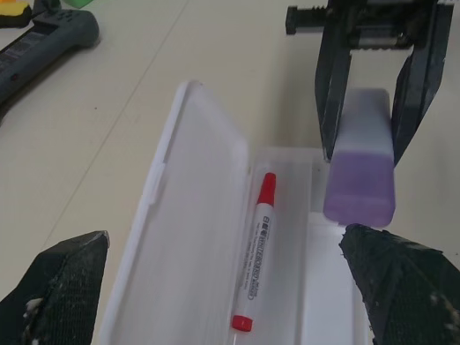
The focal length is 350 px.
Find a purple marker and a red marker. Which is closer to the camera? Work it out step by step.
Purple marker: at (361, 169), depth ≈ 15.4 cm
Red marker: at (253, 252), depth ≈ 25.0 cm
Comparison: 15.4 < 25.0
Closer: purple marker
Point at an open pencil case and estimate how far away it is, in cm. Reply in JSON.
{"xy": [181, 288], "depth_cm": 20.7}
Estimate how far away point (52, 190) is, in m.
0.339
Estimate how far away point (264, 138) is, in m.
0.313
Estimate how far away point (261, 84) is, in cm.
35.2
